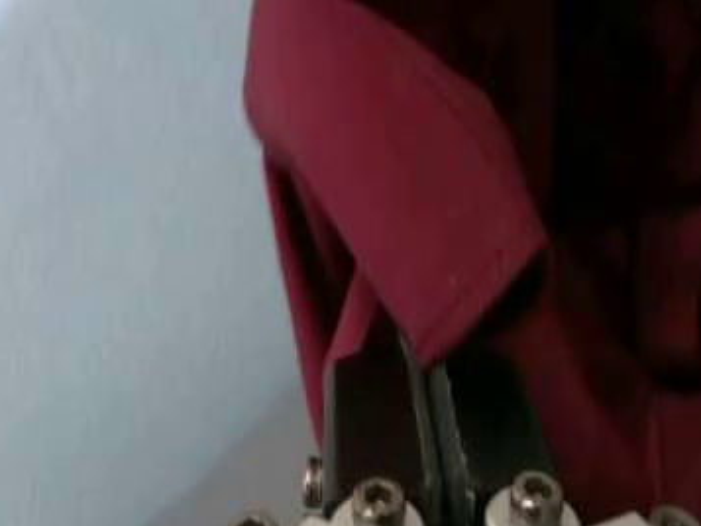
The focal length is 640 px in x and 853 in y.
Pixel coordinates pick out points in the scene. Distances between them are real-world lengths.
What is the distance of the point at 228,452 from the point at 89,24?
0.305 meters

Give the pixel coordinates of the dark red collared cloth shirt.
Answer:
[411, 169]

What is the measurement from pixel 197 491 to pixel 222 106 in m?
0.262

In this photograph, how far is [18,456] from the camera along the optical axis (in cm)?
54.7

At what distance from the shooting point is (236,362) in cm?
59.3

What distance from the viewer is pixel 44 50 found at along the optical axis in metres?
0.526

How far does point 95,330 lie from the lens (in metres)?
0.555

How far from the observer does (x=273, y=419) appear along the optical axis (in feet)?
1.937

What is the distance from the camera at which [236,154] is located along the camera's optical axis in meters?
0.573

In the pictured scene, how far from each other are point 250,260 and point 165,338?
9.3 centimetres

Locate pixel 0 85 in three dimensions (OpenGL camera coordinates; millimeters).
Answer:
(-280, 106, -519)

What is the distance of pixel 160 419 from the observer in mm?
578

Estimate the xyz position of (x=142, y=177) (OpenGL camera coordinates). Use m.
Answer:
(-0.179, 0.054, -0.554)

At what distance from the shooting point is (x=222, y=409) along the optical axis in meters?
0.595

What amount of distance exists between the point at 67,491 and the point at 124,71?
11.13 inches
